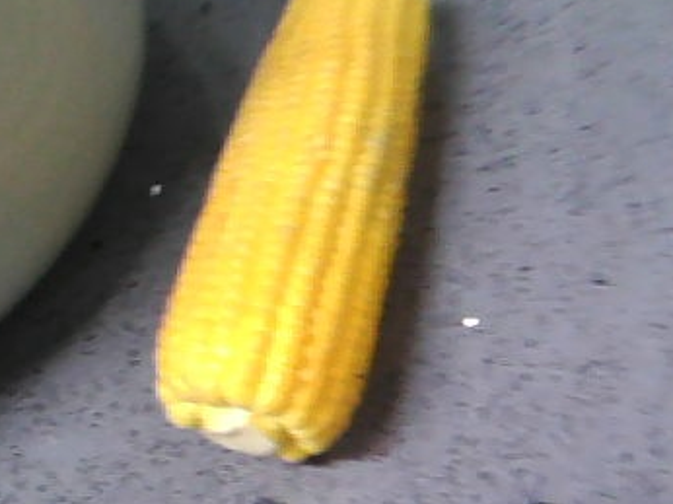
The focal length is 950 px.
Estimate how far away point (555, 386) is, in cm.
24.7
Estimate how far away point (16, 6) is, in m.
0.22
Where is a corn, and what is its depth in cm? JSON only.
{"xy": [267, 337], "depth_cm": 21.4}
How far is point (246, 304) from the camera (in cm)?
21.6
